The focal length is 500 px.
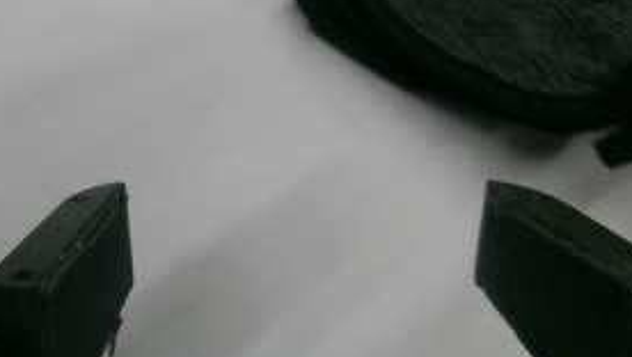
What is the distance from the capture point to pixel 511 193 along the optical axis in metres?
0.096

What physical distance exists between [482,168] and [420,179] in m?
0.025

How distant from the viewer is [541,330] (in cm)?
8.6

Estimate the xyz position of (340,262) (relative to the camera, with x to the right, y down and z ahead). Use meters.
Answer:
(0.007, 0.025, 0.149)

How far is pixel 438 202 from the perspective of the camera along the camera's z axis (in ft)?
0.556

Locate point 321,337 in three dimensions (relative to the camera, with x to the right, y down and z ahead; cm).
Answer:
(0.1, 4.3, 13.6)

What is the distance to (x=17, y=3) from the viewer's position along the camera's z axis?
0.539ft

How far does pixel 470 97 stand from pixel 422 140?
27 millimetres

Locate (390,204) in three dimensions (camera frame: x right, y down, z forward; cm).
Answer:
(2.3, 0.8, 16.4)

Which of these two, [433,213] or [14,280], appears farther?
[433,213]

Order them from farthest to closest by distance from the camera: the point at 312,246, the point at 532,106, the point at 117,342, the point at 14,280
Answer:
the point at 532,106 > the point at 312,246 > the point at 117,342 > the point at 14,280

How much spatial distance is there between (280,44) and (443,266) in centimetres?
9.7

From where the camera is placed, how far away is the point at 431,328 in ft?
0.480

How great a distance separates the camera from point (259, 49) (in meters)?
0.183

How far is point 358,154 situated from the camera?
6.70 inches

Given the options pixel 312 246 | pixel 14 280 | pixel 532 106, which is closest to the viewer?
pixel 14 280

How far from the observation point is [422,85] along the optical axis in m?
0.194

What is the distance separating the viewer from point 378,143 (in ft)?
0.575

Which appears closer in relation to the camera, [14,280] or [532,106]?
[14,280]

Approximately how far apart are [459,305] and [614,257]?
0.082m

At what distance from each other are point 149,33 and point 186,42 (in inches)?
0.53

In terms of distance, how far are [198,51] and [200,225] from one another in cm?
6.8

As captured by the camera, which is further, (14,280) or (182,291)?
(182,291)
